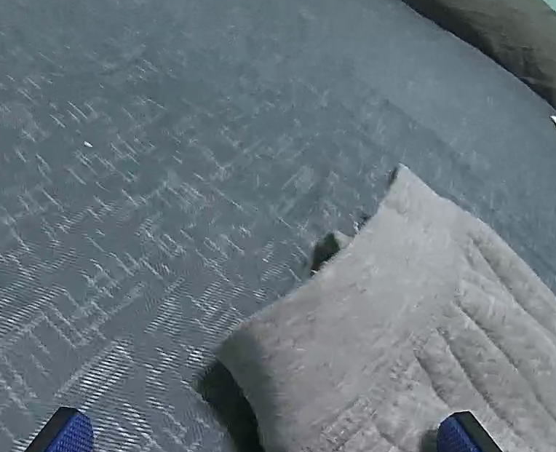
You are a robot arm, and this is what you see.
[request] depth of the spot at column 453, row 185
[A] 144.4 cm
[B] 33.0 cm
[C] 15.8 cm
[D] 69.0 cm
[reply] [B]
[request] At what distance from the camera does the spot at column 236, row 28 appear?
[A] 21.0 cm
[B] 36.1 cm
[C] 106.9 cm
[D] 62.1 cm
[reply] [B]
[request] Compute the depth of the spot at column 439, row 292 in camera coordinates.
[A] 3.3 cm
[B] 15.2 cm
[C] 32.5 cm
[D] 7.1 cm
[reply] [B]
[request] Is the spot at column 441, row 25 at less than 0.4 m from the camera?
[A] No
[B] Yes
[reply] [A]
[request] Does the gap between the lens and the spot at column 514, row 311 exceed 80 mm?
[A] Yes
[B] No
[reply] [A]
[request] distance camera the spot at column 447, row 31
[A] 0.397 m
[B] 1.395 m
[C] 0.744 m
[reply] [C]
